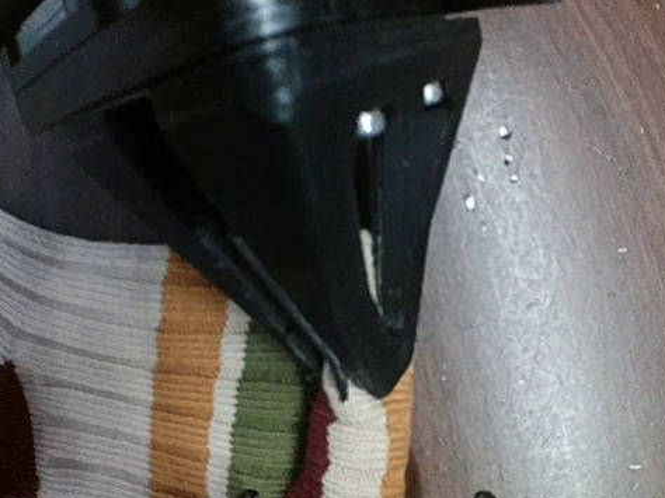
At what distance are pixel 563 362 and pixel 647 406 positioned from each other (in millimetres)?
33

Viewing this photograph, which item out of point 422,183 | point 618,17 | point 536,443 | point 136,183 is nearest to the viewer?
point 136,183

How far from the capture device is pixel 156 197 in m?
0.07

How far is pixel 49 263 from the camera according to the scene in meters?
0.12

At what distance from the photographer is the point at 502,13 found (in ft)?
0.45

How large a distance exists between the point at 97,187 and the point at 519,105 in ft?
0.42

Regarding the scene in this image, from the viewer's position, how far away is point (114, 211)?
0.418ft

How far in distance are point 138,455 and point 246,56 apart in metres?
0.11

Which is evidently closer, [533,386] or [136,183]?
[136,183]

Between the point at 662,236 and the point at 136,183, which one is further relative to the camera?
the point at 662,236

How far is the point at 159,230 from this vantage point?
7.8 centimetres

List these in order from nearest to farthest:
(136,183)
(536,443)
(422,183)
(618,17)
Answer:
(136,183) → (422,183) → (536,443) → (618,17)

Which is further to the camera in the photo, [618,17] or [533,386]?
[618,17]

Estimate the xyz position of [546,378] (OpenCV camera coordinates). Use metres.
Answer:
(0.057, 0.034, 0.115)

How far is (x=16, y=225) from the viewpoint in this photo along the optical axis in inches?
5.04

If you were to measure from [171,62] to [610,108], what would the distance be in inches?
5.36

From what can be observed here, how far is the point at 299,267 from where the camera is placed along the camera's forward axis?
66mm

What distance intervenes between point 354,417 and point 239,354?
0.03 meters

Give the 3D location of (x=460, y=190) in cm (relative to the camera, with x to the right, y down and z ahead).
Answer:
(3.5, -1.6, 12.5)

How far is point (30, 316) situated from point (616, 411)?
17.3cm

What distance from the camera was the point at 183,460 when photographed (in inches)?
4.28

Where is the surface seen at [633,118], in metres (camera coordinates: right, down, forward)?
(0.096, -0.043, 0.128)

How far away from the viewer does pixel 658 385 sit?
11.2 cm
